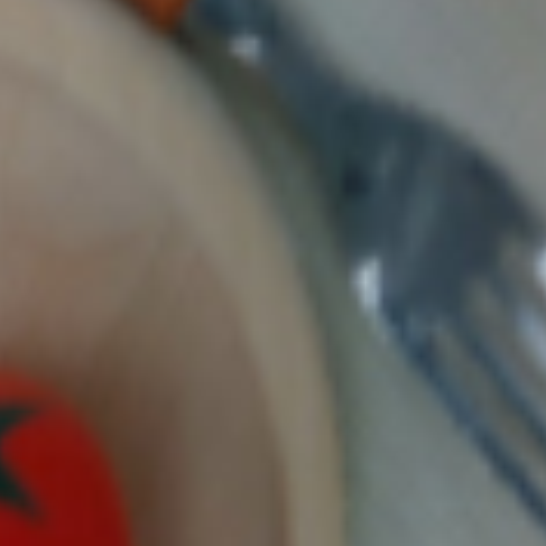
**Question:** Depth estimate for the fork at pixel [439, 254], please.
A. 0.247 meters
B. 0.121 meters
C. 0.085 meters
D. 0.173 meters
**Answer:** D. 0.173 meters

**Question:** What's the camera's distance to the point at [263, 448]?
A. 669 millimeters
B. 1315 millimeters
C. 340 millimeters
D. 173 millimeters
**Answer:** D. 173 millimeters

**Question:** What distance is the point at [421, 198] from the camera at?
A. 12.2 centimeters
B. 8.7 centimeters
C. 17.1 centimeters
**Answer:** C. 17.1 centimeters

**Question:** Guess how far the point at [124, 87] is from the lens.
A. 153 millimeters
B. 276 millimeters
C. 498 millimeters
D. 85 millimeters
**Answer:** A. 153 millimeters

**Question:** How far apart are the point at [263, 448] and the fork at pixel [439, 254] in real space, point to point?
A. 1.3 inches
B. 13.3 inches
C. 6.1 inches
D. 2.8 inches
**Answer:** A. 1.3 inches

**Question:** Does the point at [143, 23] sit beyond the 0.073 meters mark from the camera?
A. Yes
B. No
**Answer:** A. Yes

